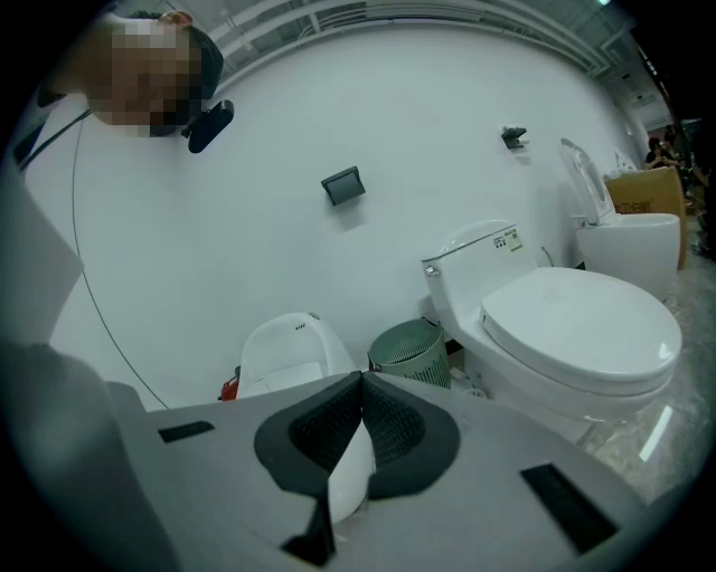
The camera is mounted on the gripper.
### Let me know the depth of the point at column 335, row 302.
About 91.0cm.

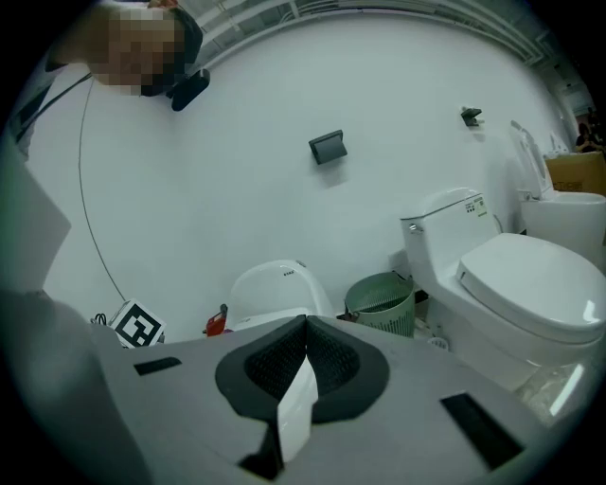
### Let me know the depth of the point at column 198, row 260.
About 98.7cm.

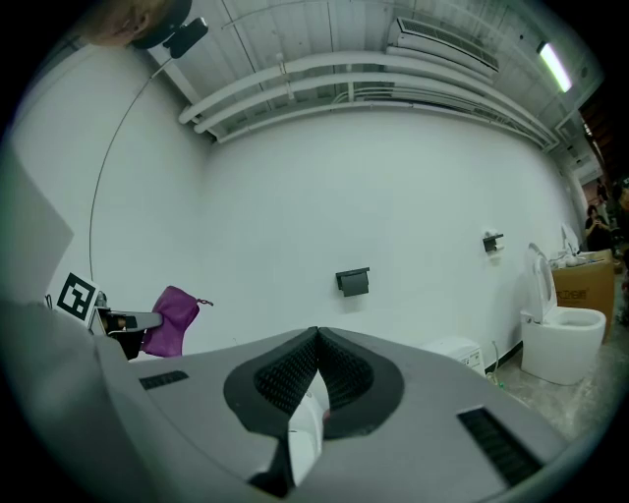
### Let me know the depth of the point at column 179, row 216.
About 90.8cm.

